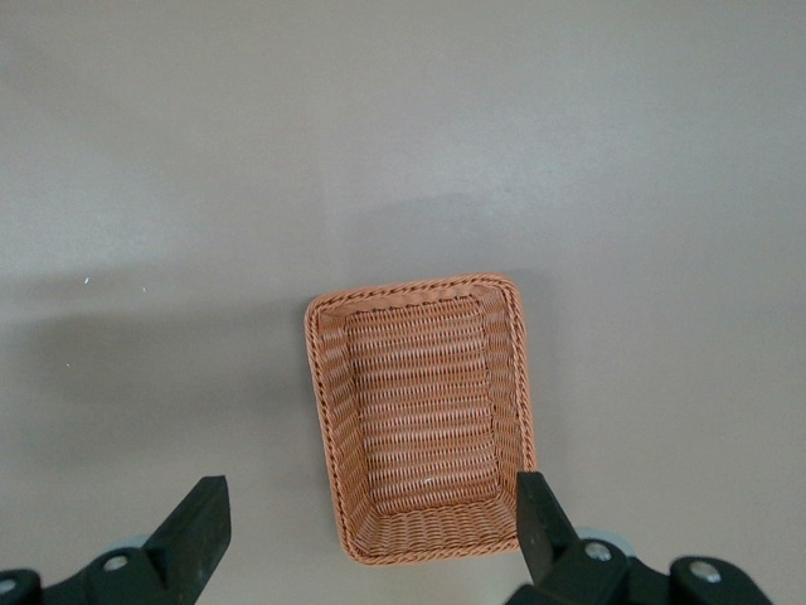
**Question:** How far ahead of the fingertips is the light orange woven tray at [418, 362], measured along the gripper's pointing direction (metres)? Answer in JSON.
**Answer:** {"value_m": 0.440}

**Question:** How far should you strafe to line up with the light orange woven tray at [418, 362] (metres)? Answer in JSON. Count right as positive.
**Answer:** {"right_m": 0.031}

